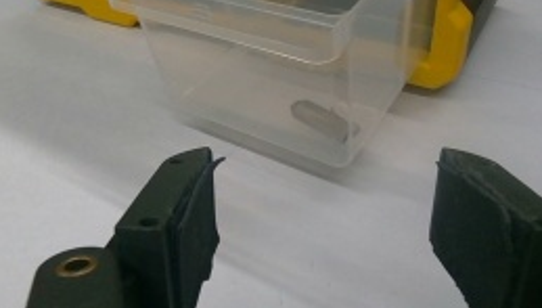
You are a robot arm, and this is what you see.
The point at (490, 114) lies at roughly 26cm from the camera.
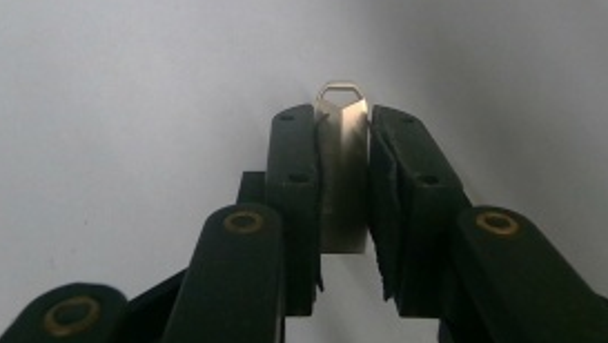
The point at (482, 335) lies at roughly 7cm from the camera.
